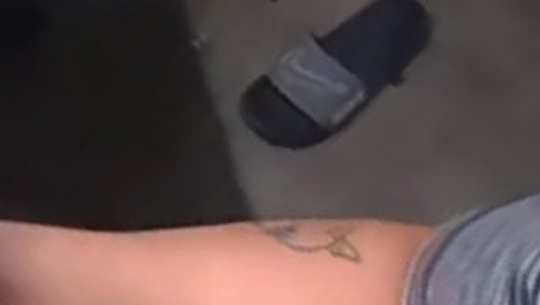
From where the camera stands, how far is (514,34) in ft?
5.054

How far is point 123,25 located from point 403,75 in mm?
357

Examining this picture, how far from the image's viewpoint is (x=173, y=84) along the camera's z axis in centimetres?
135.8

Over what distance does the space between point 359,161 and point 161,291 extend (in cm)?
99.2

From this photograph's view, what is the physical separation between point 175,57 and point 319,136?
0.203m

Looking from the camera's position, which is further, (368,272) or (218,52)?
(218,52)

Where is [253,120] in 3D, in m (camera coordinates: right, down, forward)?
(-0.020, -0.040, 1.377)

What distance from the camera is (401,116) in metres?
1.394

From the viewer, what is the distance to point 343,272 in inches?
16.88

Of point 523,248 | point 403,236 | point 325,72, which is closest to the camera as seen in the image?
point 523,248

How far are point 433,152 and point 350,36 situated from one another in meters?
0.176

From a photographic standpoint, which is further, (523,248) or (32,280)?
(32,280)

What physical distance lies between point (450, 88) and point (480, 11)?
0.459 ft

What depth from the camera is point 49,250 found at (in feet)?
1.328

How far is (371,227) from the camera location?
0.449 metres

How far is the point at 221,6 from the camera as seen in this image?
1.405m

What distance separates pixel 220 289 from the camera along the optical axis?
1.359ft

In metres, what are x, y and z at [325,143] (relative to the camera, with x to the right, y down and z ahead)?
(0.068, -0.011, 1.383)

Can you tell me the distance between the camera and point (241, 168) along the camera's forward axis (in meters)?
1.387

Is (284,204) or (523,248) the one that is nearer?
(523,248)

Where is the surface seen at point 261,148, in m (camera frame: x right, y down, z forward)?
(-0.011, -0.005, 1.389)

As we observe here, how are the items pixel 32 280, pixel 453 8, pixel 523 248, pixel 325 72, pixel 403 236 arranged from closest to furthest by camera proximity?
pixel 523 248 < pixel 32 280 < pixel 403 236 < pixel 325 72 < pixel 453 8
